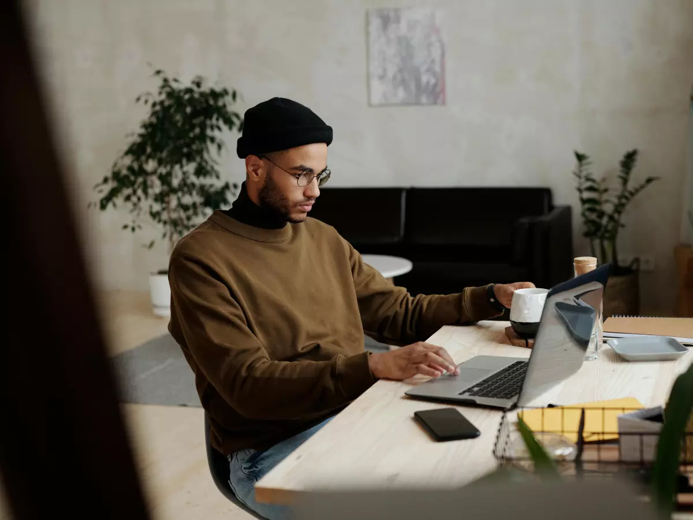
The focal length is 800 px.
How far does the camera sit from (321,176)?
1791mm

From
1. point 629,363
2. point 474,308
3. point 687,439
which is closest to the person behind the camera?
point 687,439

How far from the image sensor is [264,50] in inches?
224

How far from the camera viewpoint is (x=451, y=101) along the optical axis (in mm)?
5289

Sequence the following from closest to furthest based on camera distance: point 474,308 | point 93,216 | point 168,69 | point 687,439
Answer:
point 93,216
point 687,439
point 474,308
point 168,69

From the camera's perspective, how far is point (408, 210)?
5.23m

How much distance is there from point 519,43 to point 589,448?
4.43m

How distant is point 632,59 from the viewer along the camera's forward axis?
486cm

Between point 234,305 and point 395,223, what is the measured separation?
12.0ft

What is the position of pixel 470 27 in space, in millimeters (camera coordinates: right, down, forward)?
(805, -1510, 5172)

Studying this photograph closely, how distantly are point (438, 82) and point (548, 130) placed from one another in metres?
0.79

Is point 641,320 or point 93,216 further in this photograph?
point 641,320

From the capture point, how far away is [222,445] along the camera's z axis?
1.57 m

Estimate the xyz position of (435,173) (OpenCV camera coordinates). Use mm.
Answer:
(602, -586, 5402)

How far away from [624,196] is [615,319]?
10.4ft

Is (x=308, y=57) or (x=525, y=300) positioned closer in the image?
(x=525, y=300)

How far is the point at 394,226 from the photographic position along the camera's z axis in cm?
514

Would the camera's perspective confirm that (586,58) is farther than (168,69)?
No

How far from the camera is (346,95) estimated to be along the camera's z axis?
218 inches

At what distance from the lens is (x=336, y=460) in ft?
3.53

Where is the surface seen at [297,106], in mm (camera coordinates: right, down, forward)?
(-104, -326, 1690)

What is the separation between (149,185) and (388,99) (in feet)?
5.91

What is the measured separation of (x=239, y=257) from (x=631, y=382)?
2.62 ft
